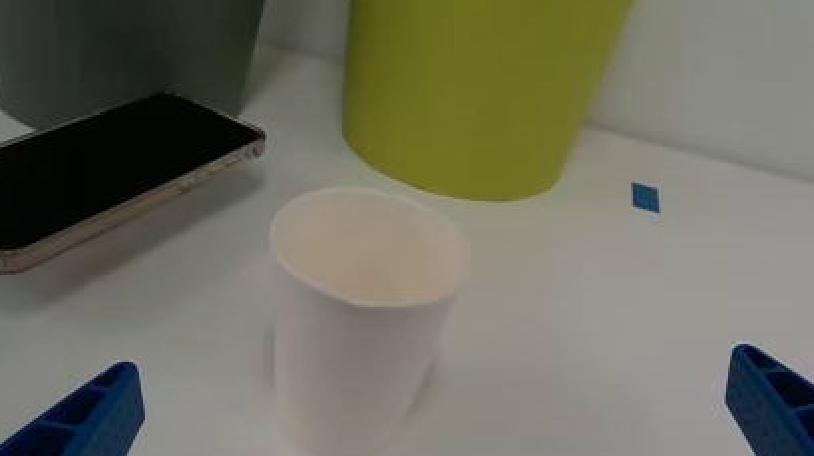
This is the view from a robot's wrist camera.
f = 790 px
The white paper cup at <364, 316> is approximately 6.0 cm in width.
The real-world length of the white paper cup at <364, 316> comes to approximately 9.9 cm.
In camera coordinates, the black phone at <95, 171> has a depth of 36.3 cm.
